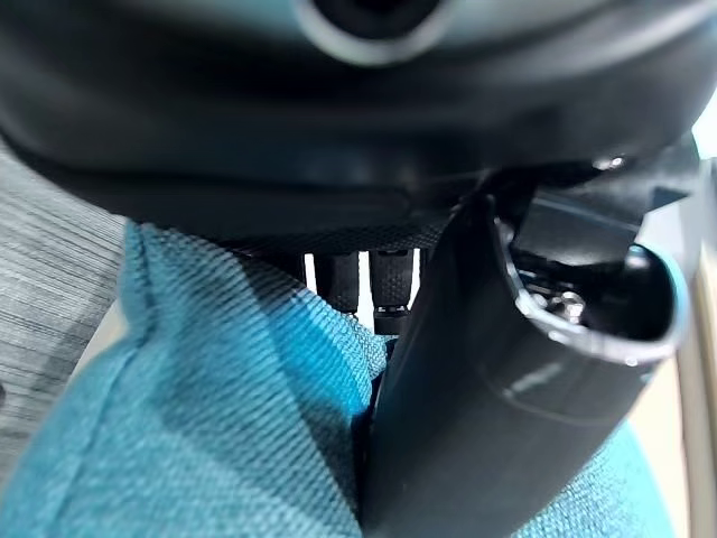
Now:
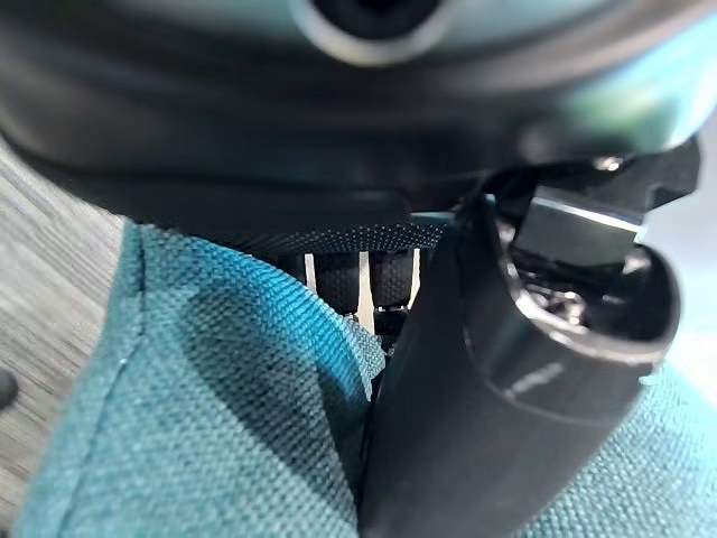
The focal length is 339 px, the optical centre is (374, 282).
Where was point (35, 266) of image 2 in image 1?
out of view
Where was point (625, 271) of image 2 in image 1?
moved
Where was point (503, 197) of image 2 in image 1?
on the gripper
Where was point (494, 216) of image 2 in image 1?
on the gripper
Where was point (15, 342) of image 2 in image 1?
out of view
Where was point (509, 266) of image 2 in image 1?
on the gripper
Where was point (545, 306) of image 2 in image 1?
on the gripper
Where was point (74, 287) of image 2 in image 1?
out of view
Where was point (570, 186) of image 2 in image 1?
on the gripper
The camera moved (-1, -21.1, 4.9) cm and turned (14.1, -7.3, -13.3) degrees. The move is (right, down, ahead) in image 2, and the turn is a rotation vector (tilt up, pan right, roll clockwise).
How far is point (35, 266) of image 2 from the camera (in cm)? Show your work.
In image 1: out of view, so can't triangulate
Depth ≈ 45.8 cm
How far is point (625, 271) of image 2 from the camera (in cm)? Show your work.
In image 1: it moved, so can't triangulate
Depth ≈ 6.0 cm
